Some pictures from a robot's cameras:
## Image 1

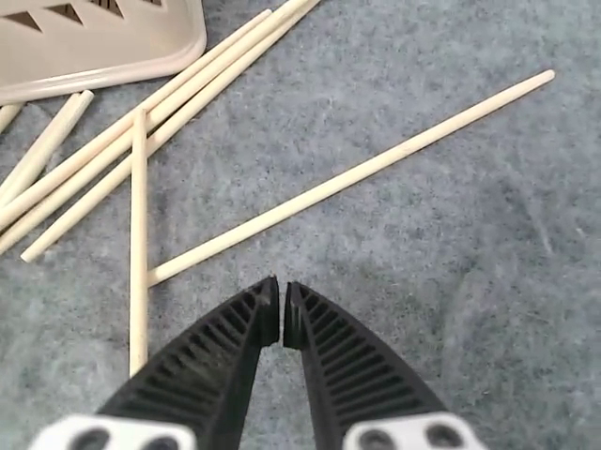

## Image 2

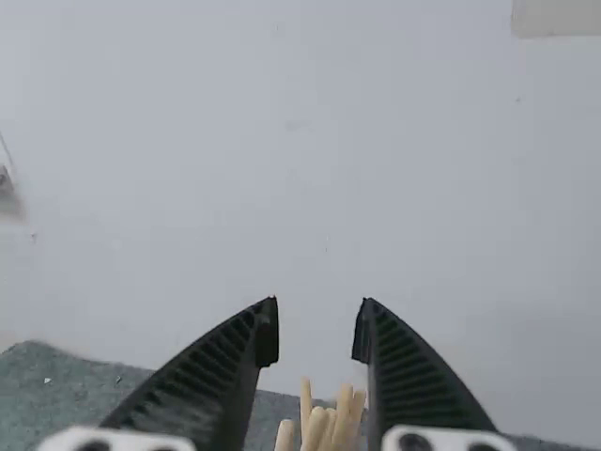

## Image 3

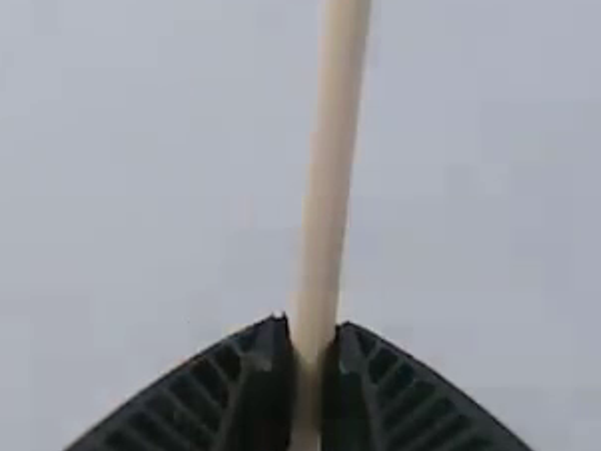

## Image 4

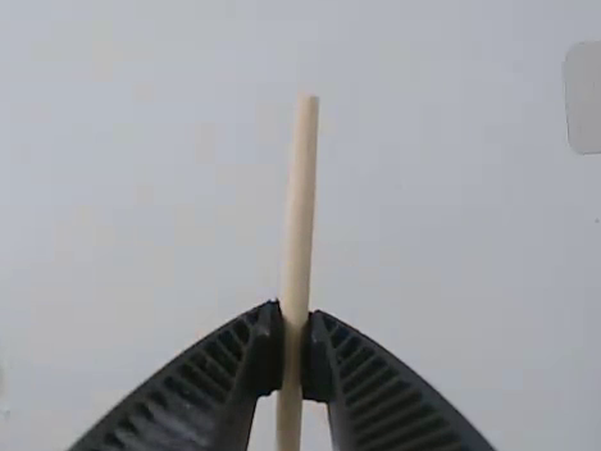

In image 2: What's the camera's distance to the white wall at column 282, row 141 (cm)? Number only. 35.5
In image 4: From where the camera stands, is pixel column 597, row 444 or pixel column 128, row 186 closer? pixel column 597, row 444
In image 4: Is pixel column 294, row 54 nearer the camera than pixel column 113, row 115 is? Yes.
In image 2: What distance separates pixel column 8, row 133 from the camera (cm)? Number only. 45.1
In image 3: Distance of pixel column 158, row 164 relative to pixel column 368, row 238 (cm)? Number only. 11.1
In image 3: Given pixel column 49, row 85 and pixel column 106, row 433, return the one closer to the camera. pixel column 106, row 433
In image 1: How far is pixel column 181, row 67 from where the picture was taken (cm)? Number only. 19.2
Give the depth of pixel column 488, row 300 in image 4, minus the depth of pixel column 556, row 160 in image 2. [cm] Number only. 6.5
